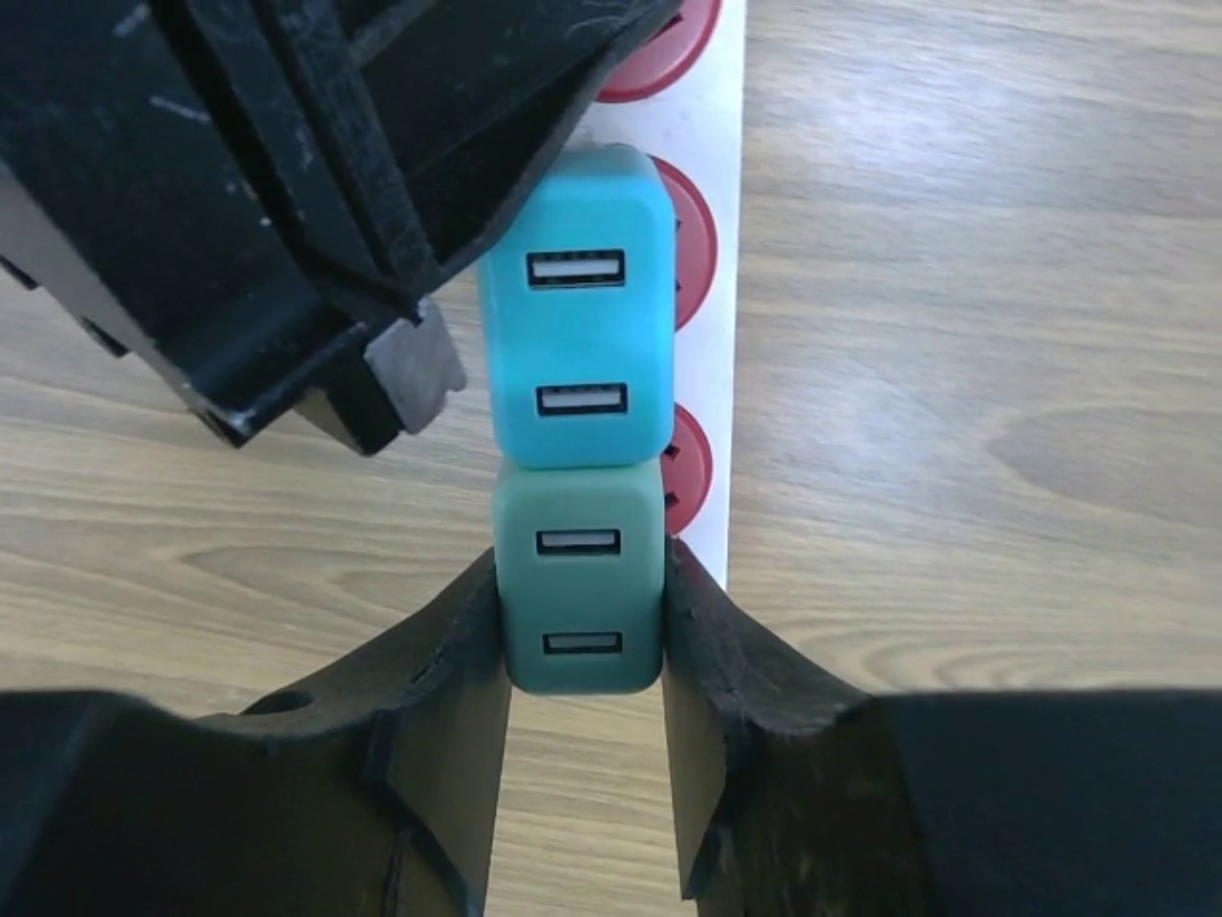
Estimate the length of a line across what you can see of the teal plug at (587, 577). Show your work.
Actual span ≈ 2.7 cm
Edges: (498, 579), (664, 577)
Apparent span = √((664 − 498)² + (579 − 577)²) = 166 px
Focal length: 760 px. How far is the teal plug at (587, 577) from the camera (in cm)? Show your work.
Distance from the camera = focal length × actual span / apparent span = 760 × 2.7 / 166 = 12.4 cm
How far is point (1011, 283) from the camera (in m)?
0.170
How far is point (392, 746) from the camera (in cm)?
7.1
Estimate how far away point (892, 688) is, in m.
0.216
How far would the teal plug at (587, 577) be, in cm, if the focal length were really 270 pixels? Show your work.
Distance from the camera = focal length × actual span / apparent span = 270 × 2.7 / 166 = 4.4 cm
